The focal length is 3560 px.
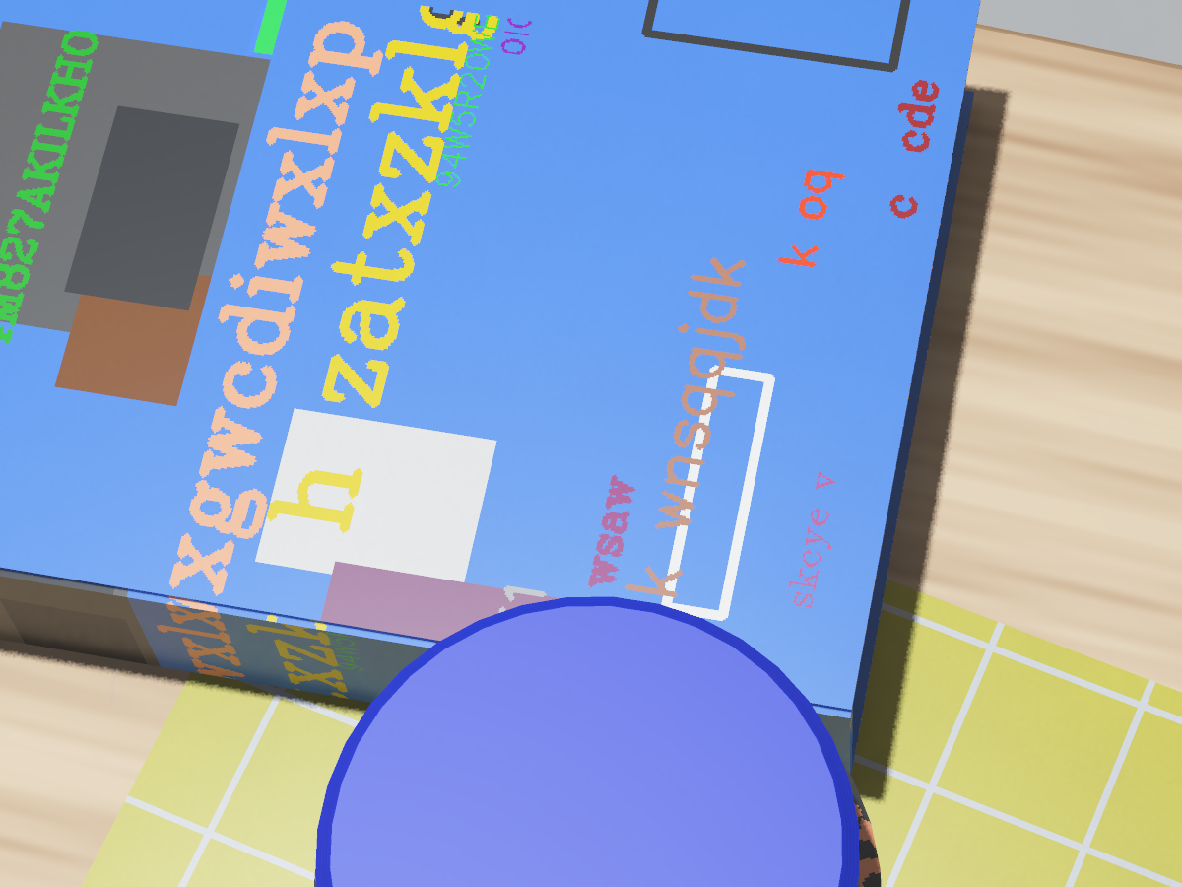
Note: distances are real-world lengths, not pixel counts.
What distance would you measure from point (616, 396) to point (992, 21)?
0.801 m

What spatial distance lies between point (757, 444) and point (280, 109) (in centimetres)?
9.3

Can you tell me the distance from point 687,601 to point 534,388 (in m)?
0.041

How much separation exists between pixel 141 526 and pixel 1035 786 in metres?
0.137

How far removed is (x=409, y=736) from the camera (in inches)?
16.42

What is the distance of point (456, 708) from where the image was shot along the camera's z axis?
16.46 inches

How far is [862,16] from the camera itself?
1.798 ft

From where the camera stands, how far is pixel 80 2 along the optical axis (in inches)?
21.96

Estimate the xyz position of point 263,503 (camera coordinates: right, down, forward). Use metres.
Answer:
(-0.048, 0.009, 0.521)

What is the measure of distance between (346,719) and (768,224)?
9.8 cm

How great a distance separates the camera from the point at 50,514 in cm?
52.2

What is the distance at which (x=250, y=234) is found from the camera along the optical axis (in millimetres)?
539

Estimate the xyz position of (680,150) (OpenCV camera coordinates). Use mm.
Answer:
(14, -44, 540)

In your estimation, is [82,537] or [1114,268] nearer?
[82,537]

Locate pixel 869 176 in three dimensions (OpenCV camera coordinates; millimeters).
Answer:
(42, -40, 536)

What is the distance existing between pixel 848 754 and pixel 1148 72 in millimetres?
131

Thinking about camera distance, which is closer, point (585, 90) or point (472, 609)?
point (472, 609)

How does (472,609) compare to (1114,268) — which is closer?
(472,609)

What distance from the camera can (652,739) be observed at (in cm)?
41.5

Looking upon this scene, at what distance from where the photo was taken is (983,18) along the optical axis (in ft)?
4.263

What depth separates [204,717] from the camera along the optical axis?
53.9 centimetres
